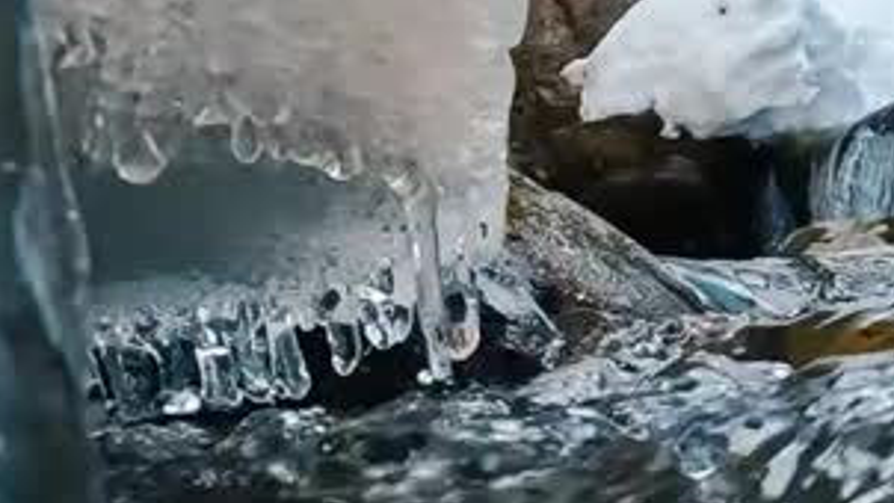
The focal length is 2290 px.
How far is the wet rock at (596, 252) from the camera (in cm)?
335.0
